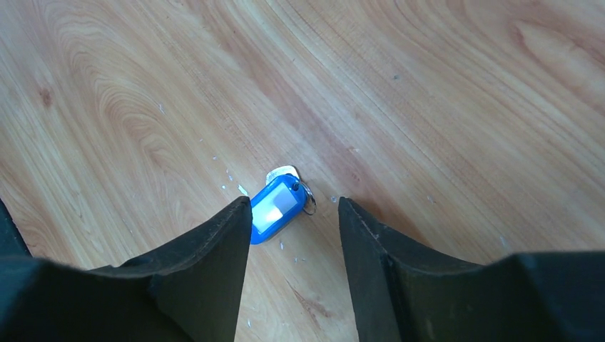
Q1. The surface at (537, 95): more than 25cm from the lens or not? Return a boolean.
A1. False

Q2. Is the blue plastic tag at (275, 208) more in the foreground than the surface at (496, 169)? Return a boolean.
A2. False

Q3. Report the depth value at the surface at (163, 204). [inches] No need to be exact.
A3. 8in.

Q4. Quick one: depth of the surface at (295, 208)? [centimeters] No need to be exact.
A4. 16cm.

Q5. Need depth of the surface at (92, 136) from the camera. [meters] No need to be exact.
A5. 0.22m.

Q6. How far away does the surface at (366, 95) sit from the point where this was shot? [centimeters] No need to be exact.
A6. 15cm.

